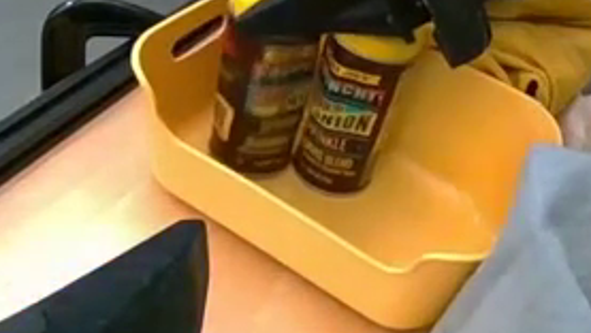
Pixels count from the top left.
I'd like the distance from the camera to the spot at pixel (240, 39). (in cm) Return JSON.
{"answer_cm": 34.5}
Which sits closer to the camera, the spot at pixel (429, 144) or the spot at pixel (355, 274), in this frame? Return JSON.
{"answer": "spot at pixel (355, 274)"}
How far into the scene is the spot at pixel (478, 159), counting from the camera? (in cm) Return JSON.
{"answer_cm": 40.2}
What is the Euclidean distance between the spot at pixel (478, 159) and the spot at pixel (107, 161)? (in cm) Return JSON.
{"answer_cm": 21.3}
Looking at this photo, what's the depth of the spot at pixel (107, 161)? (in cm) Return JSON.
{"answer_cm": 39.0}
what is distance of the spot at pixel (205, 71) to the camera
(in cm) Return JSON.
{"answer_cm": 40.1}
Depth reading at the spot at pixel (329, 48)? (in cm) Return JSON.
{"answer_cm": 34.8}
